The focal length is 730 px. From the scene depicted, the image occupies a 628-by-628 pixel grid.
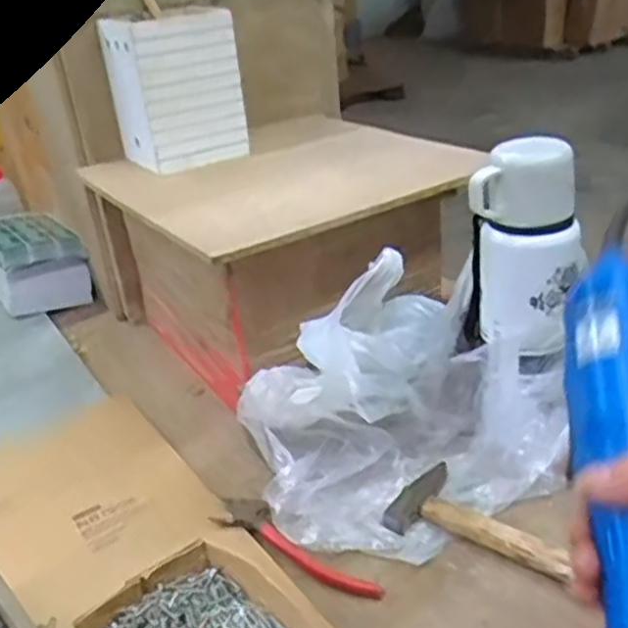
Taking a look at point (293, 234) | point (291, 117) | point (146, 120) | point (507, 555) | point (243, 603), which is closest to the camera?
point (243, 603)

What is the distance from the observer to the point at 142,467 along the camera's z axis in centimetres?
62.7

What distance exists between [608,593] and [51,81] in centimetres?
73.9

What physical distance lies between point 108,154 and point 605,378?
63.4 centimetres

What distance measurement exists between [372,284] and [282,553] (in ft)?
0.72

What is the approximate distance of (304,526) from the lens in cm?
54.0

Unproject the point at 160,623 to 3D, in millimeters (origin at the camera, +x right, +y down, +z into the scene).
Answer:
(-95, 192, 455)

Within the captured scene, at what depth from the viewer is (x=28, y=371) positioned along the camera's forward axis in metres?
0.80

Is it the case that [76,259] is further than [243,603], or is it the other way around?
[76,259]

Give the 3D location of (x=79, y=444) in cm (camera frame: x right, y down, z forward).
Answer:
(-21.4, 11.9, 67.5)

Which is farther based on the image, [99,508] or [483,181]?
[99,508]

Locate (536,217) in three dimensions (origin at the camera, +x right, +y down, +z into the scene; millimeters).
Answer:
(163, -71, 535)

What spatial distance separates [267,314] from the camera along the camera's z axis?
2.032 ft

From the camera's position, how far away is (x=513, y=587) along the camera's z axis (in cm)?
50.4

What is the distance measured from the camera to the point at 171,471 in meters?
0.62

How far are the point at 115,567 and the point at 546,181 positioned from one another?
16.47 inches

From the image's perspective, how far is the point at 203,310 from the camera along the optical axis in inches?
26.72

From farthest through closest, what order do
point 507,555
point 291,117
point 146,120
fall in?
point 291,117 → point 146,120 → point 507,555

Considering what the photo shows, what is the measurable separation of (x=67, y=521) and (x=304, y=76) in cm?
56.3

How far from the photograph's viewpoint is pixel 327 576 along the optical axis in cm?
51.6

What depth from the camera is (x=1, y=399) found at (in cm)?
76.2

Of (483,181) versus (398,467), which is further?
(398,467)

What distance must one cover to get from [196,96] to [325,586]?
0.48m
